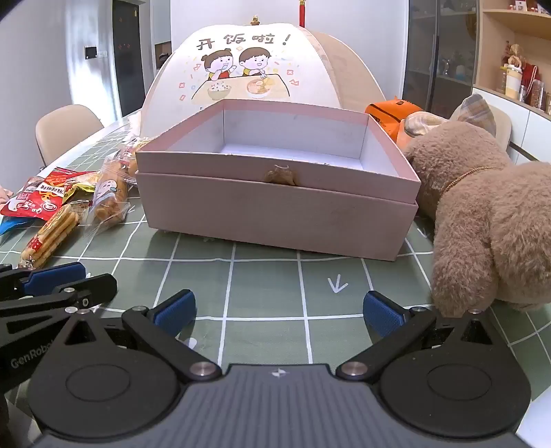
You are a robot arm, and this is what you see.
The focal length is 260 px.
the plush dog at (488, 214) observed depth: 4.8 inches
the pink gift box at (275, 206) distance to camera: 6.7 inches
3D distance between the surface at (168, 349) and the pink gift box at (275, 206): 4.9 inches
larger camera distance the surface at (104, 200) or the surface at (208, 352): The surface at (104, 200)
